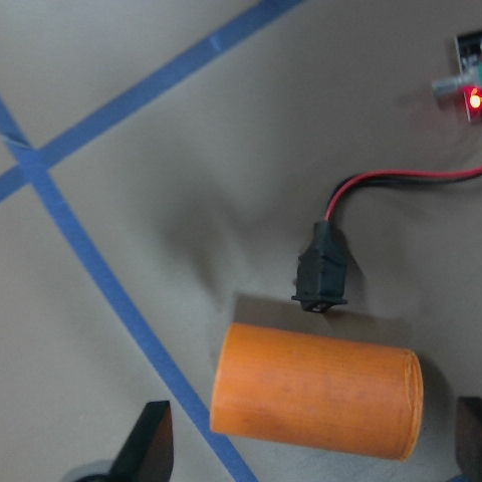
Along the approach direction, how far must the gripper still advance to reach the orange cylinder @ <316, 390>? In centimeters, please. 2.3 cm
